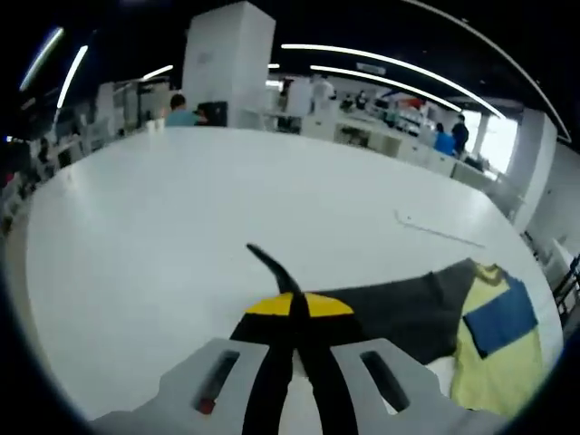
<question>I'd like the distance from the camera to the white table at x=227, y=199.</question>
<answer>About 367 mm</answer>
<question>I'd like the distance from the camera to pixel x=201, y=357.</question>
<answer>About 49 mm</answer>
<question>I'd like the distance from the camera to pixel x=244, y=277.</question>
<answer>About 223 mm</answer>
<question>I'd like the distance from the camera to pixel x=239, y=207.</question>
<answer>About 349 mm</answer>
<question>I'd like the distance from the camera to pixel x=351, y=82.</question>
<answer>About 5091 mm</answer>
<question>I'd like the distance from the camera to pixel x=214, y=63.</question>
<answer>About 1681 mm</answer>
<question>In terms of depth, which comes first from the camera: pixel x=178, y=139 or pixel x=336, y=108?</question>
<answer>Pixel x=178, y=139</answer>
